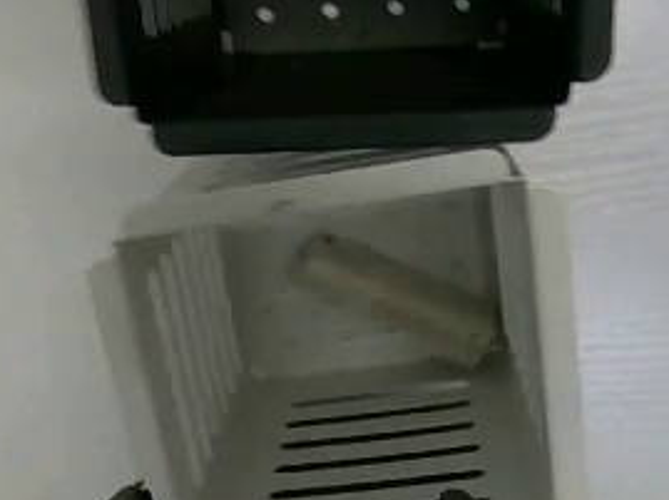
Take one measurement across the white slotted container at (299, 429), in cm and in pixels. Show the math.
Actual span ≈ 8.6 cm
Edges: (117, 387), (576, 353)
Span in the image = √((576 − 117)² + (387 − 353)²) = 460 px
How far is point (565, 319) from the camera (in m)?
0.176
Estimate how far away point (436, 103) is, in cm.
17.4
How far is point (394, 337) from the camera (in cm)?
28.8
